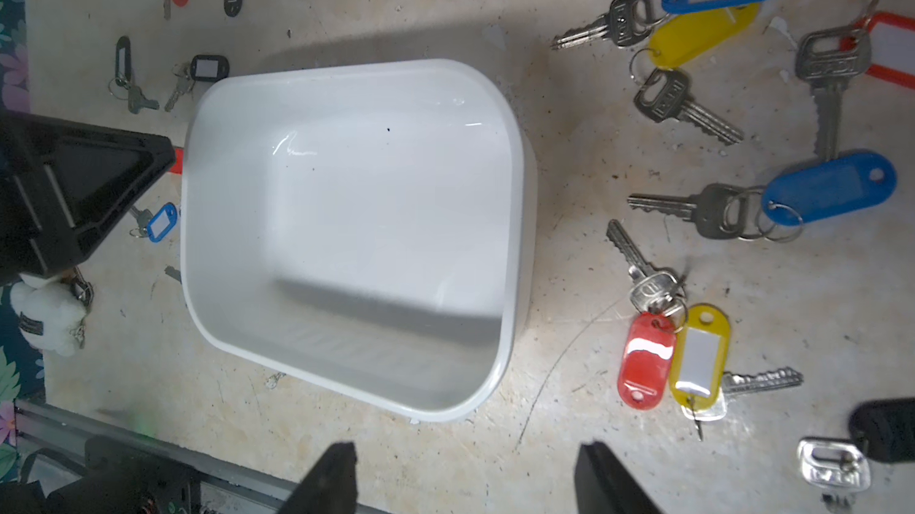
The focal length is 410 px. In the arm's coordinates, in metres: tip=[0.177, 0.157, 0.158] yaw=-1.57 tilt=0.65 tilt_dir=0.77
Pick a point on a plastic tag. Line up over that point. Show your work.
Plastic tag: pixel (847, 184)
Spot straight below the gripper: (578, 329)
Error right in the picture ~ 0.111 m
Error up in the picture ~ 0.070 m
Picture right, in the arm's axes = (cos(yaw), sin(yaw)) = (cos(-1.57), sin(-1.57)) = (0.001, -1.000)
Picture up, in the arm's axes = (-sin(yaw), cos(yaw)) = (1.000, 0.001)
Move = error right * picture right + error up * picture up = 0.111 * (0.001, -1.000) + 0.070 * (1.000, 0.001) = (0.070, -0.111) m
Target = tip + move = (0.177, 0.157) + (0.070, -0.111) = (0.247, 0.046) m
Length of the move = sqrt(0.070**2 + (-0.111)**2) = 0.131 m
Lined up to begin with (within 0.02 m)? 0.131 >= 0.02, so no
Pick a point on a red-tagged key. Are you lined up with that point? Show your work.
Red-tagged key: pixel (642, 384)
Spot straight below the gripper: (578, 329)
Error right in the picture ~ 0.032 m
Error up in the picture ~ -0.023 m
Picture right, in the arm's axes = (cos(yaw), sin(yaw)) = (cos(-1.57), sin(-1.57)) = (0.001, -1.000)
Picture up, in the arm's axes = (-sin(yaw), cos(yaw)) = (1.000, 0.001)
Move = error right * picture right + error up * picture up = 0.032 * (0.001, -1.000) + (-0.023) * (1.000, 0.001) = (-0.023, -0.032) m
Target = tip + move = (0.177, 0.157) + (-0.023, -0.032) = (0.154, 0.125) m
Length of the move = sqrt((-0.023)**2 + (-0.032)**2) = 0.039 m
Lined up (within 0.02 m)? 0.039 >= 0.02, so no
